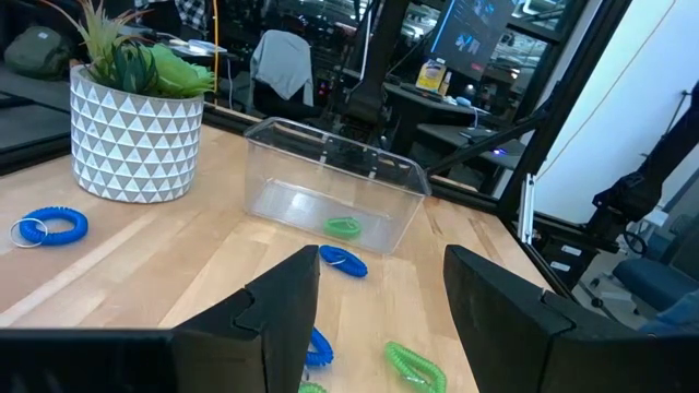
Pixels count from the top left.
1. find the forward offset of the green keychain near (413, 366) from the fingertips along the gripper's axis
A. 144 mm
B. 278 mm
A.
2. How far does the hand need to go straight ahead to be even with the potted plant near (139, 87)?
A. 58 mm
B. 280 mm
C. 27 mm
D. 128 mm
B.
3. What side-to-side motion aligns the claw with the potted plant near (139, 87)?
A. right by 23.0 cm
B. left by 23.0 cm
B.
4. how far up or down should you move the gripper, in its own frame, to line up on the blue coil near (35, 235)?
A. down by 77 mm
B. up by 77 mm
A.
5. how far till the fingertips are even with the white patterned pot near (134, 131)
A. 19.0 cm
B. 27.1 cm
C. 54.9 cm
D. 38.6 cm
B.
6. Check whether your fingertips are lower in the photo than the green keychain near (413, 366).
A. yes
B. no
B.
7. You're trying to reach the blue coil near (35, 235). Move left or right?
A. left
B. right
A.
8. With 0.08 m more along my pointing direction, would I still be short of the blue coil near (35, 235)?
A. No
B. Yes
B.
